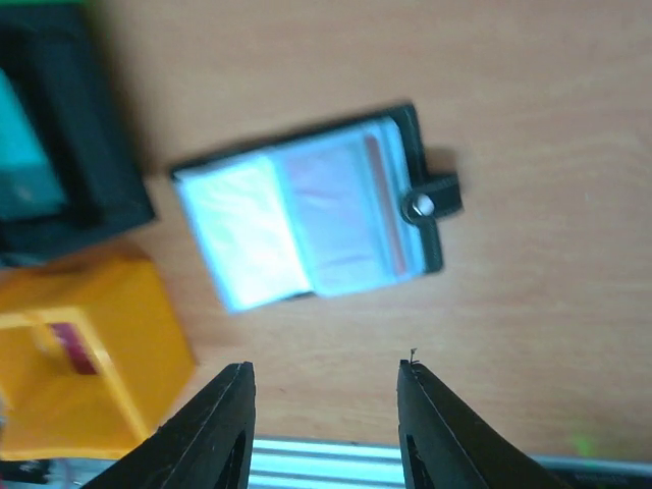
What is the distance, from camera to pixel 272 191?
0.238m

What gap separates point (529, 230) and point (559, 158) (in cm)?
4.3

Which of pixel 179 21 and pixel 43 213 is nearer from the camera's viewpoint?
pixel 179 21

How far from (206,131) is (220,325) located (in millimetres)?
144

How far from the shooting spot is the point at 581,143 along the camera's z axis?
0.682ft

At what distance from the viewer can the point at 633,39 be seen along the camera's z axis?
186mm

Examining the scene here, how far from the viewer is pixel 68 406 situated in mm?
302

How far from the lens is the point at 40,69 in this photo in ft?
0.647

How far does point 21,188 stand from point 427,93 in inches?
10.34

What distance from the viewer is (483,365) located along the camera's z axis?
0.275 metres

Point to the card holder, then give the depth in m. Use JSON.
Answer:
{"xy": [311, 219], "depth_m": 0.241}

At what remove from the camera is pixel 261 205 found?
24.1 cm

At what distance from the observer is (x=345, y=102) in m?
0.221

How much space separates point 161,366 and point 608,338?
296 mm

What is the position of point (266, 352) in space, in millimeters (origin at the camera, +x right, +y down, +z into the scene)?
(-43, 85, 306)

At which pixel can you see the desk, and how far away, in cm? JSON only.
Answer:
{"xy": [529, 83], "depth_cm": 20.1}

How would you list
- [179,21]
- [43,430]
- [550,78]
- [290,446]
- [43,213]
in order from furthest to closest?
[290,446], [43,430], [43,213], [179,21], [550,78]

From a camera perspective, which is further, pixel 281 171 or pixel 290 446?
pixel 290 446

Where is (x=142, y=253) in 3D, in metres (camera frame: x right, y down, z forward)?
(-0.131, 0.008, 0.289)
